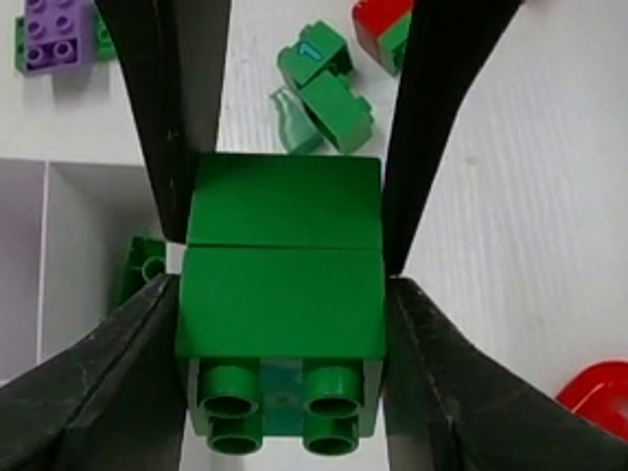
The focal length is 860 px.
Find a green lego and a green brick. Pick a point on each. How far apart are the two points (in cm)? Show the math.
Green lego: at (340, 112), depth ≈ 41.3 cm
Green brick: at (257, 200), depth ≈ 14.2 cm
Gap across the image ≈ 4.8 cm
Depth gap = 41.3 − 14.2 = 27.1 cm
Distance = √(gap across the image² + depth gap²) = √(4.8² + 27.1²) = 27.5 cm
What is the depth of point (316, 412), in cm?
13.1
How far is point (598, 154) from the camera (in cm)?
42.1
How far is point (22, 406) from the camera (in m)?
0.089
